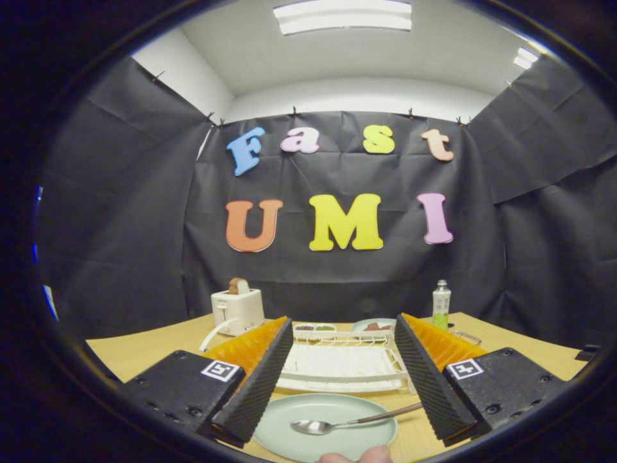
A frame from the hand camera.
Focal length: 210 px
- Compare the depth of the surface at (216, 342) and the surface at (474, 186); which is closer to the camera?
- The surface at (216, 342).
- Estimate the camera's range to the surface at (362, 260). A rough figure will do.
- ~37 inches.
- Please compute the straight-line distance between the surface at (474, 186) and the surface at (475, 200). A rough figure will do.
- ~4 inches.
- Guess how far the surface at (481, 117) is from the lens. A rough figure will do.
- ~30 inches.
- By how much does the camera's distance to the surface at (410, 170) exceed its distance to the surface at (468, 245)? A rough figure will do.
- ~6 inches.
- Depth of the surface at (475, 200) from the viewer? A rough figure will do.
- ~34 inches.
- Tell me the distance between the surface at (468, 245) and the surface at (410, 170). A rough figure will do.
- ~23 inches.
